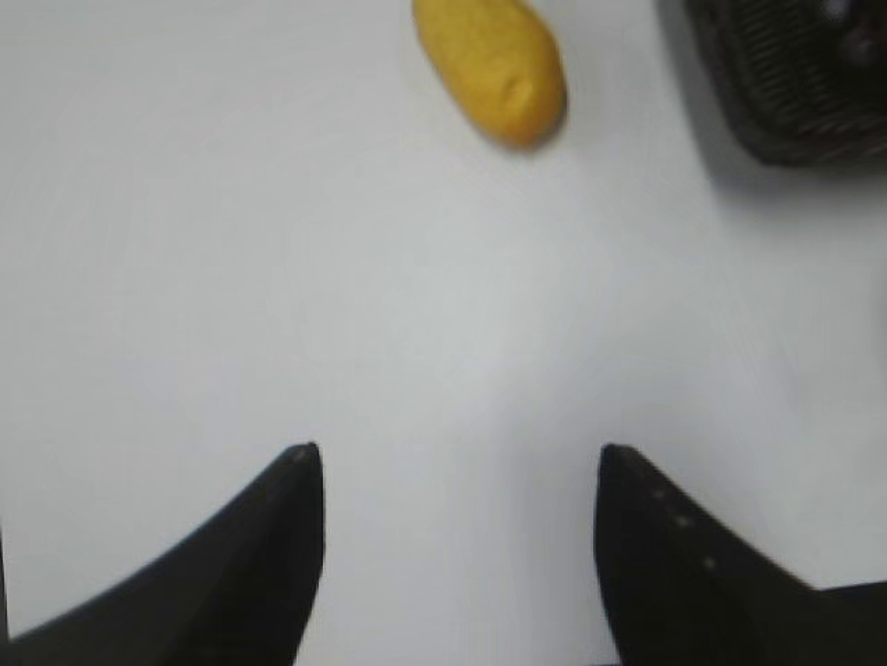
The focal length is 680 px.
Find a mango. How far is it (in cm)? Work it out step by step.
Position in the image: (492, 68)
Edges: (448, 90), (548, 28)
Apparent size = √((548 − 448)² + (90 − 28)²) = 118 px
Actual size ≈ 5.6 cm
Depth = focal length × actual size / apparent size = 680 × 5.6 / 118 = 32.3 cm
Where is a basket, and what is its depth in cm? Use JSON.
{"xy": [775, 96], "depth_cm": 30.3}
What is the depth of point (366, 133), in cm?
38.6
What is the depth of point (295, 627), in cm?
10.4
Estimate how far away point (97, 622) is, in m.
0.07
